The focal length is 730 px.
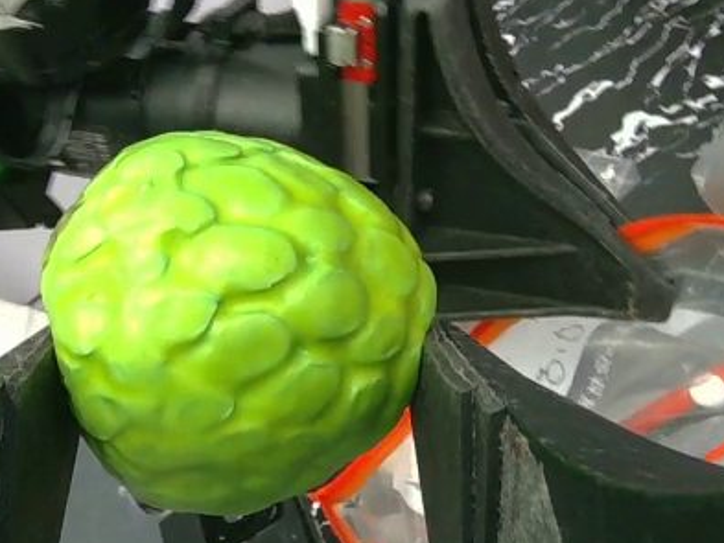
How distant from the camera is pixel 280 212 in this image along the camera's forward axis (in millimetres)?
115

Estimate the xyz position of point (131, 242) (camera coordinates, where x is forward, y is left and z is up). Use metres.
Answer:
(0.109, 0.036, 0.005)

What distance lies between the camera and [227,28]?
209 mm

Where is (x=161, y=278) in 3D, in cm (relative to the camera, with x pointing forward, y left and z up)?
(10.7, 3.0, -0.1)

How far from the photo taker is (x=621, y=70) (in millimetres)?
580

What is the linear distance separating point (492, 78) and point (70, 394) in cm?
14.4

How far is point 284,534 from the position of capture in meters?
0.541

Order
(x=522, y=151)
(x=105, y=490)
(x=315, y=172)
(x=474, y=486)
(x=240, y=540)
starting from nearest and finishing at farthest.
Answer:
(x=474, y=486) → (x=315, y=172) → (x=522, y=151) → (x=240, y=540) → (x=105, y=490)

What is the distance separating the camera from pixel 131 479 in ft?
0.388

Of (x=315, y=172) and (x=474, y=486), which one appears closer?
(x=474, y=486)

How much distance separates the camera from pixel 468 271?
0.741 feet

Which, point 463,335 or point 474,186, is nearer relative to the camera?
point 463,335

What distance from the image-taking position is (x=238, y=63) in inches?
8.15

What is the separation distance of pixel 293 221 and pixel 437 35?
0.081m

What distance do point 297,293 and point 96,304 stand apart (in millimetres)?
31

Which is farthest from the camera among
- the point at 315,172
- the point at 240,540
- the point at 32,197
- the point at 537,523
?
the point at 240,540

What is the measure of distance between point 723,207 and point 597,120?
0.151 metres

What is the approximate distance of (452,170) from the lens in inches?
8.08

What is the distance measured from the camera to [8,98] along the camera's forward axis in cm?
21.8

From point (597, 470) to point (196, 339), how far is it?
5.8 centimetres

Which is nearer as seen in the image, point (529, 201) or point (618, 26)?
point (529, 201)

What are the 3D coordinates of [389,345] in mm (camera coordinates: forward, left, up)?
(121, -4, -12)

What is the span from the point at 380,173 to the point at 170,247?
9.4 cm
